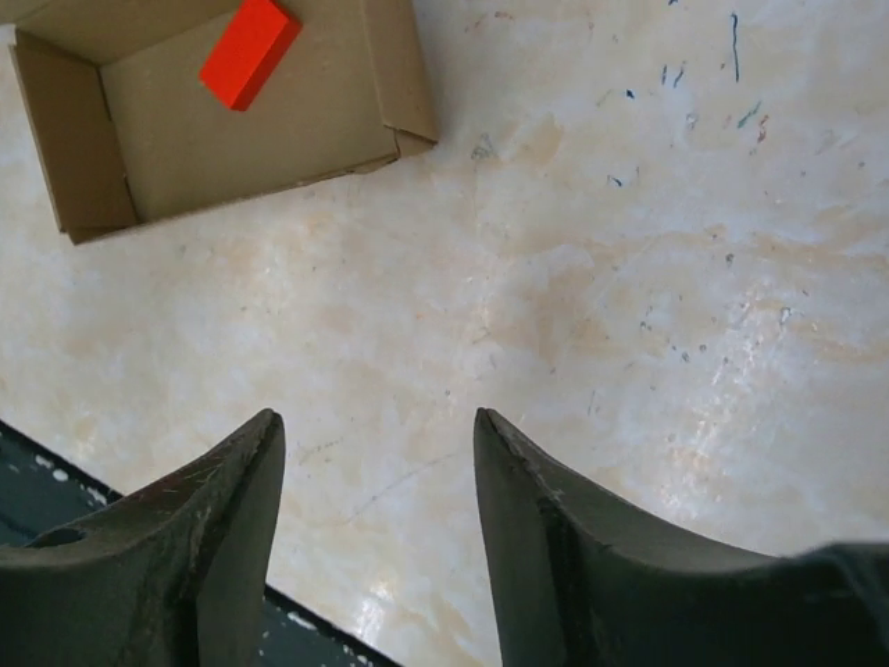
Which side edge of the image is the box at (150, 156) close to, right or left?
[A] left
[B] right

[A]

To move the red block at (257, 38) toward the middle of the image, do I slide it right or left?
[A] right
[B] left

[A]

